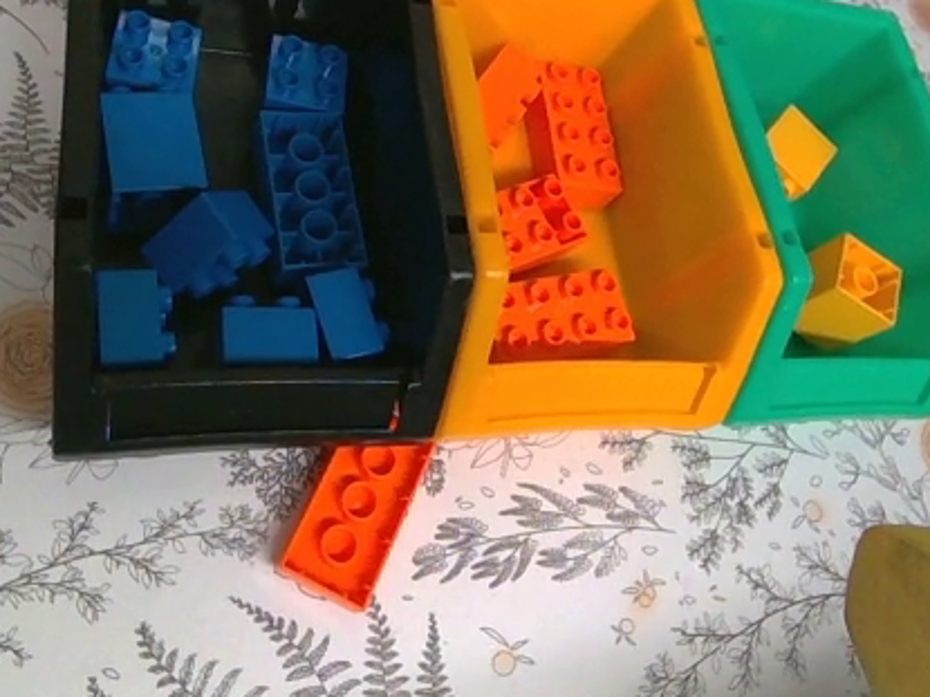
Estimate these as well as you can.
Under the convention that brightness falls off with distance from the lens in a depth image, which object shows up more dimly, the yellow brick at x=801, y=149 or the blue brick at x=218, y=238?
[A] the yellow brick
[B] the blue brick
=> A
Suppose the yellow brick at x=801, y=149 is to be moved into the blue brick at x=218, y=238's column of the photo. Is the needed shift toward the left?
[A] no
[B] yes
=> B
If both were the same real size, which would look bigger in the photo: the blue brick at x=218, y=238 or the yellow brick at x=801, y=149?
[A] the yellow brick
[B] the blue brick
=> B
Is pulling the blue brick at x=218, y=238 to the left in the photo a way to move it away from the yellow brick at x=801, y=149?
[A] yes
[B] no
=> A
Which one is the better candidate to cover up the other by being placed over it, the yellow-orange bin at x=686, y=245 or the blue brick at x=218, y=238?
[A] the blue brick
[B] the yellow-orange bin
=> B
